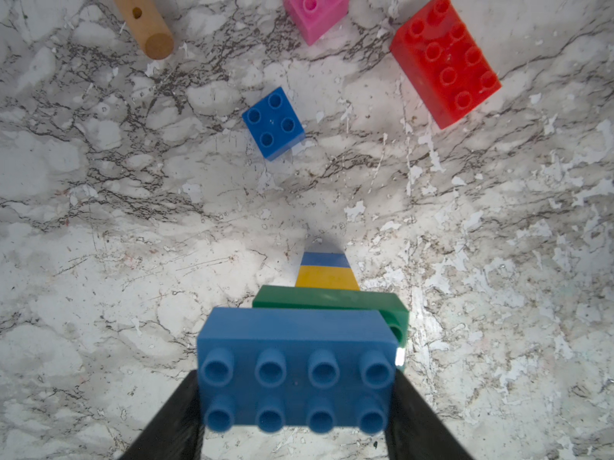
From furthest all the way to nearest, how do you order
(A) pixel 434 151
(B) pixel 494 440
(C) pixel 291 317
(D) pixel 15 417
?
(D) pixel 15 417, (B) pixel 494 440, (A) pixel 434 151, (C) pixel 291 317

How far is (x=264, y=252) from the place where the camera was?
0.202 metres

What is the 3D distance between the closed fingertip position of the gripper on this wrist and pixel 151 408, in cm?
21.5

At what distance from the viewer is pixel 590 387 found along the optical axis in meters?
0.204

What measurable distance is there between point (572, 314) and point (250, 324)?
23.9 centimetres

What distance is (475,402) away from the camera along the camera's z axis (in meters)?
0.210

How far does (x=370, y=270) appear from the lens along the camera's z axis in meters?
0.200

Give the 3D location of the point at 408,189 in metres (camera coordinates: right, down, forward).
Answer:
(0.072, -0.027, 0.192)

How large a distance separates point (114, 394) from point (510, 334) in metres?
0.338

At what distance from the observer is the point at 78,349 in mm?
221

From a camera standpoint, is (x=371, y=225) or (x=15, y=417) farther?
(x=15, y=417)

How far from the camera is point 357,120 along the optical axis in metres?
0.188

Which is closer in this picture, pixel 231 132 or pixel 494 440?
pixel 231 132

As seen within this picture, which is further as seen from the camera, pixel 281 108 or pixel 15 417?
pixel 15 417

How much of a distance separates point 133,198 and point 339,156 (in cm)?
16.7

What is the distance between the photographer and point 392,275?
0.657 ft

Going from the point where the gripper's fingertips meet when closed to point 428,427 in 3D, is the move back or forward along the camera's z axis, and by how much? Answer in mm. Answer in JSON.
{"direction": "back", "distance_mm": 29}

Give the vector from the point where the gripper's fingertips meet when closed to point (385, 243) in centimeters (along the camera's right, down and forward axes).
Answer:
(6.4, -4.2, 10.3)

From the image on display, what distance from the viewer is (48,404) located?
23.0 centimetres

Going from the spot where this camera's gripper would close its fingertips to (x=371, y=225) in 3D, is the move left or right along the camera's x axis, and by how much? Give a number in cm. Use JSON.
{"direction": "right", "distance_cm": 5.4}

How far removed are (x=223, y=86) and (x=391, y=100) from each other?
12.1 centimetres

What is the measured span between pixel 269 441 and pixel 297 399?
0.193 m

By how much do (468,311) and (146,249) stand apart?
258 millimetres

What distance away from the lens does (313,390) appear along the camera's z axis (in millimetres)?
79

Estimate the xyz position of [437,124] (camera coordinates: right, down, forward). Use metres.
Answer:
(0.088, -0.067, 0.184)

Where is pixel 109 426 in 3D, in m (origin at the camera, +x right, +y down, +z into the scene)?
(-0.190, 0.176, 0.230)

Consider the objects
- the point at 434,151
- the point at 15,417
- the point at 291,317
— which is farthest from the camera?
the point at 15,417
